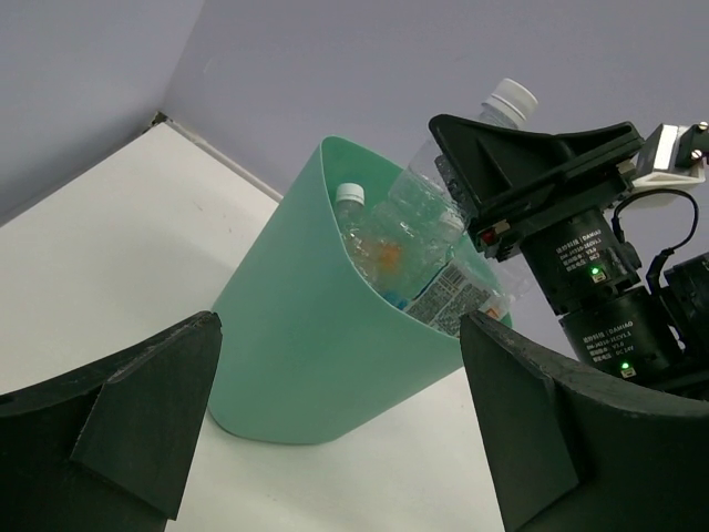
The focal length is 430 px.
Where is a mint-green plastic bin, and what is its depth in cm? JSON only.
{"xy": [321, 355], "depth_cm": 33.9}
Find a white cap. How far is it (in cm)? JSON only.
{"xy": [511, 99], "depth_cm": 26.8}
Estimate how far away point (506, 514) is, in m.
0.109
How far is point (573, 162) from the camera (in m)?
0.248
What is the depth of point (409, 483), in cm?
54.5
